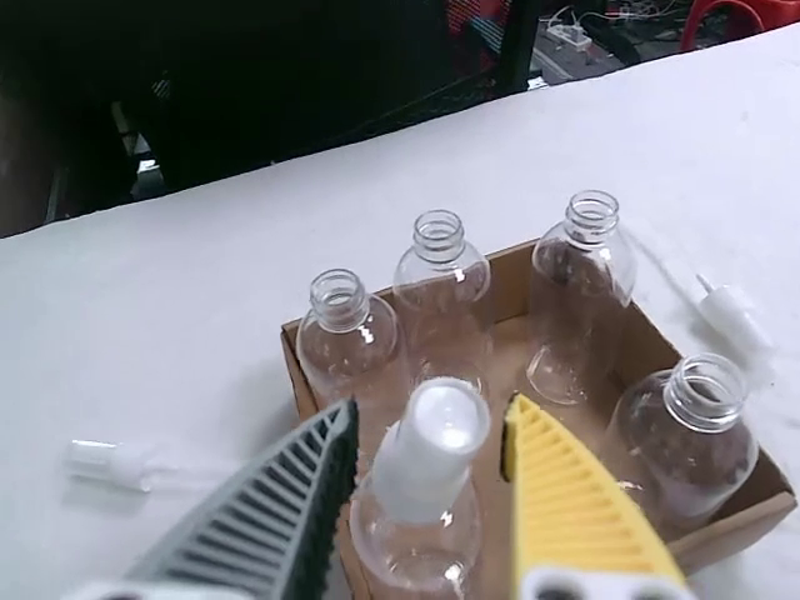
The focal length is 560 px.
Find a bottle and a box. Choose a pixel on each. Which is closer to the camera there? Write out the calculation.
Bottle: at (584, 265), depth ≈ 23.2 cm
Box: at (765, 500), depth ≈ 20.0 cm
Compare the depths: 20.0 < 23.2
Closer: box
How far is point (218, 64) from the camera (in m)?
0.534
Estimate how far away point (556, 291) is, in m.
0.248
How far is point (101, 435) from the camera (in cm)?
31.6
